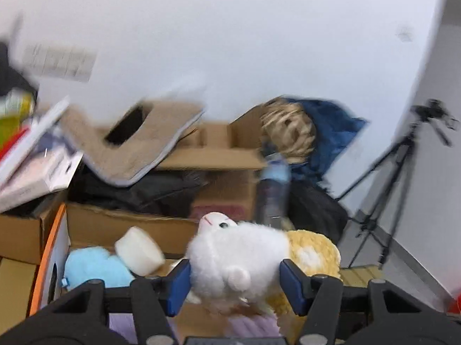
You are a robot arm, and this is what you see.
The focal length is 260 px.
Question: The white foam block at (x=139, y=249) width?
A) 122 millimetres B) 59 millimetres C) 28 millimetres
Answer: B

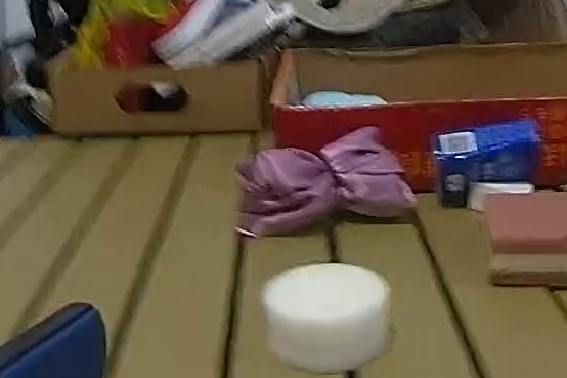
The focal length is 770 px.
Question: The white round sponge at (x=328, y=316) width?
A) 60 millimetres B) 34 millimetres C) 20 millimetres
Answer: A

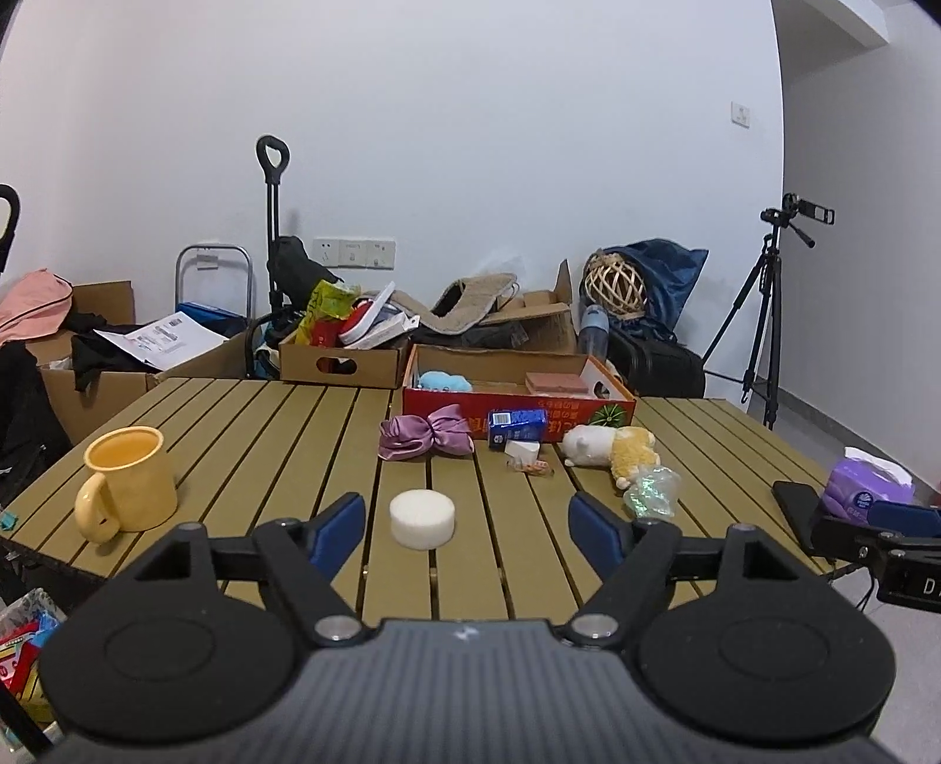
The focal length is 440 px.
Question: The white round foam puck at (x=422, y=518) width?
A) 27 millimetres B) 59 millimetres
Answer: B

